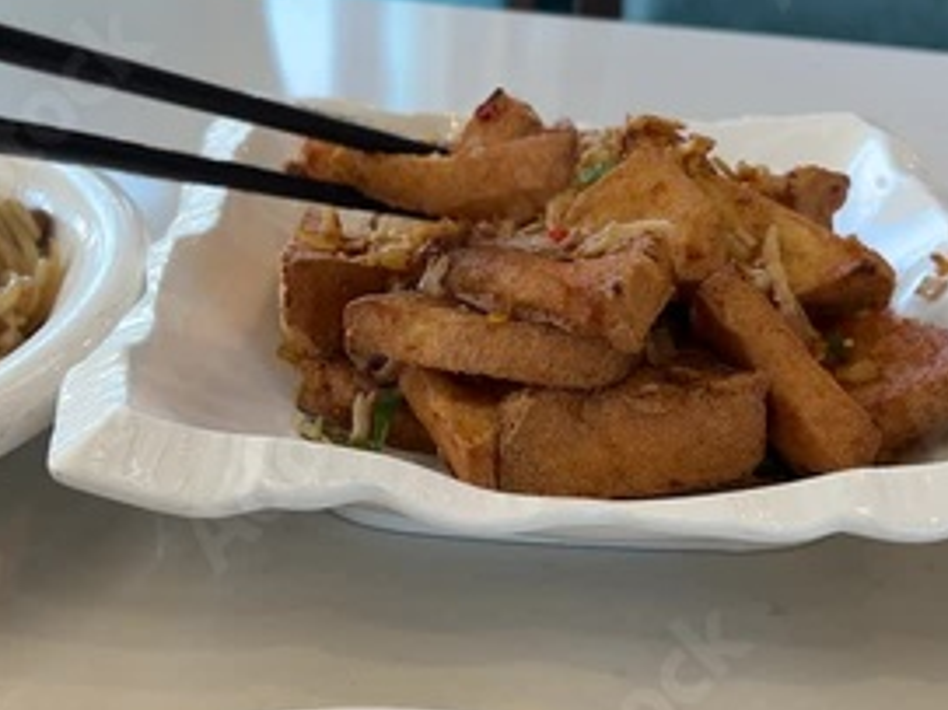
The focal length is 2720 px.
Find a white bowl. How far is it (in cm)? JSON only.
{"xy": [250, 445], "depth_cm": 60.7}
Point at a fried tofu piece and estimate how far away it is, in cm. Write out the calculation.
Pixel: (474, 344)
Endpoints: (348, 323), (631, 368)
Span in pixels = √((631 − 348)² + (368 − 323)²) = 287 px
Real span ≈ 6.7 cm
Distance = focal length × real span ÷ span in pixels = 2720 × 6.7 ÷ 287 = 63.5 cm
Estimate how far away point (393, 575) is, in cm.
64.4
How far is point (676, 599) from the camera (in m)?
0.635
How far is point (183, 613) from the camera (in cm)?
62.8
